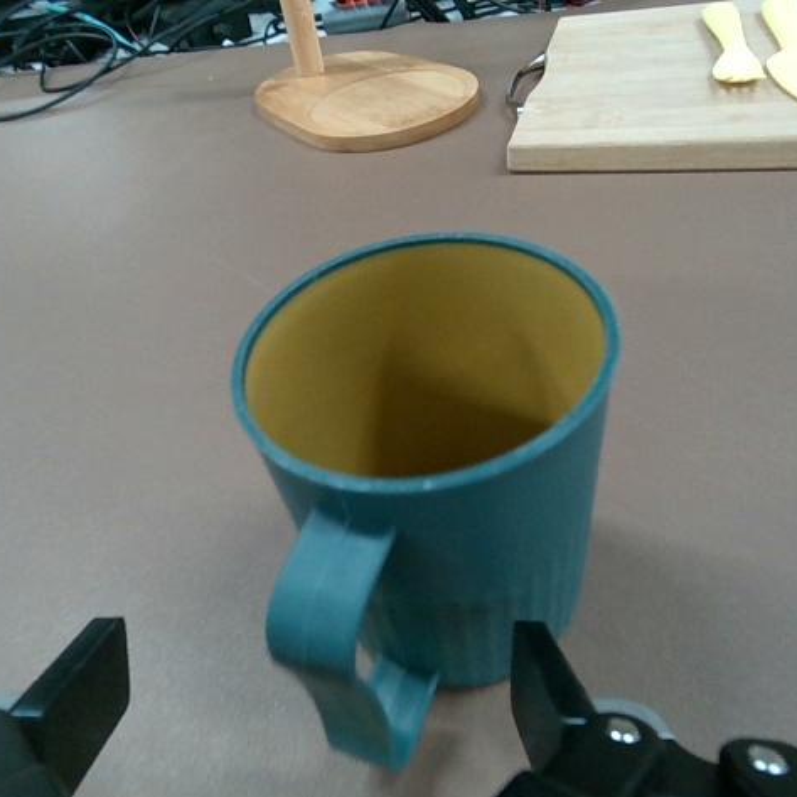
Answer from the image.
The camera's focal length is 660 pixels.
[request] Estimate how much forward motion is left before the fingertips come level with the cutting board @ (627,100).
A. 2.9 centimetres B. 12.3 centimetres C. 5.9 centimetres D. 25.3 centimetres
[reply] D
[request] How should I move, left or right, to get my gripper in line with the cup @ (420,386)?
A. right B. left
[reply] A
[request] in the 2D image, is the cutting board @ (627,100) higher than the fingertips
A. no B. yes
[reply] B
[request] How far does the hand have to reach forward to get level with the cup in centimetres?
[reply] 2.7 centimetres
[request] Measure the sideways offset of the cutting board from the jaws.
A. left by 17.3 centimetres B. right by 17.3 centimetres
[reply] B
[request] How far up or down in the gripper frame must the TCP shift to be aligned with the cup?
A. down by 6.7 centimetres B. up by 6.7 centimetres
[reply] B
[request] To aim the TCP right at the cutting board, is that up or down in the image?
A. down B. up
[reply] B
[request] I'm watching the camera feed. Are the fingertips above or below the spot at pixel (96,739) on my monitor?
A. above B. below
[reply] A
